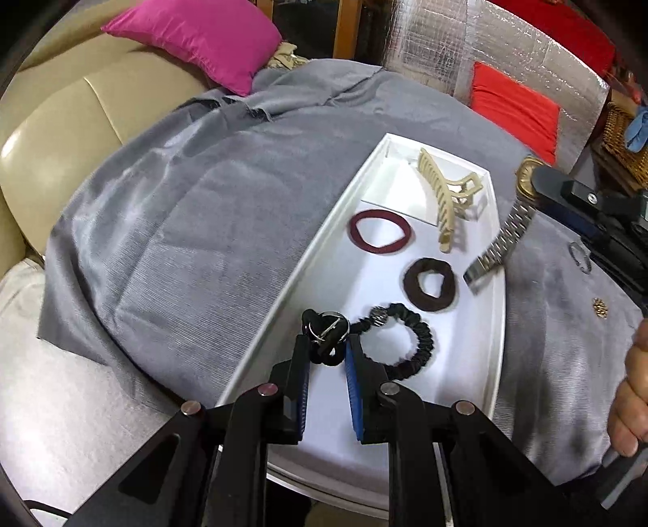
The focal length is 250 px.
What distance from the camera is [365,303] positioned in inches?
6.88

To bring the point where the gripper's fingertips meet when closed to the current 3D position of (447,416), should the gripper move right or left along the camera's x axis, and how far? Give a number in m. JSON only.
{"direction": "right", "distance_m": 0.040}

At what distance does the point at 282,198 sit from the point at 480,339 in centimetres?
21.6

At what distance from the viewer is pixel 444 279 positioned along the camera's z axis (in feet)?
0.60

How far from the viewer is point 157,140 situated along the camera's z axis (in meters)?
0.30

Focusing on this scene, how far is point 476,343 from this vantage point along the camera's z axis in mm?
153

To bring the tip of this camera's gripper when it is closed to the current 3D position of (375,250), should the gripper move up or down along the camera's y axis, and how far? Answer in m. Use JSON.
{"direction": "up", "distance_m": 0.057}

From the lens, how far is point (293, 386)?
7.9 cm

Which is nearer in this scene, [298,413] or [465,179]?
[298,413]

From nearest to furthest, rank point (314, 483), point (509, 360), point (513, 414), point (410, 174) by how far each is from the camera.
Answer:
point (314, 483), point (513, 414), point (509, 360), point (410, 174)

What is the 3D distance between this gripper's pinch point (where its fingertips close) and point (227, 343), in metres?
0.07

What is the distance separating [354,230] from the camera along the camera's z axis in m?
0.21

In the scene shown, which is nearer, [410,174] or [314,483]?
[314,483]

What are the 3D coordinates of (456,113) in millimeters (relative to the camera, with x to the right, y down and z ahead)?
(338, -418, 462)

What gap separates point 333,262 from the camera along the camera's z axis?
194 mm

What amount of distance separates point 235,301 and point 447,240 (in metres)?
0.19

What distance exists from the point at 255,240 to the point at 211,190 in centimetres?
9.7

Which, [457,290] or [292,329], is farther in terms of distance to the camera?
[457,290]

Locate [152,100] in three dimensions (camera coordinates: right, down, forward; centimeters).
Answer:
(-31.2, -32.3, 28.2)

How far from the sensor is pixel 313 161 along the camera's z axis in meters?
0.28

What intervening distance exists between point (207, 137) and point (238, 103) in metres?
0.11

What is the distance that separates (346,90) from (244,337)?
0.58m

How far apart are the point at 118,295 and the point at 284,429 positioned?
22.3cm

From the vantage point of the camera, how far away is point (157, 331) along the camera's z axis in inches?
6.53

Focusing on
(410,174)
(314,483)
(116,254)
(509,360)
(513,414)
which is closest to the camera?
(314,483)

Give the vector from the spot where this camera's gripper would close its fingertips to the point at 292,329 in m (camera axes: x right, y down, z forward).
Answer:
(-0.020, -0.001, 0.030)

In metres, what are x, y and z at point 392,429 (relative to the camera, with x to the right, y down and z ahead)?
(0.020, 0.044, 0.061)
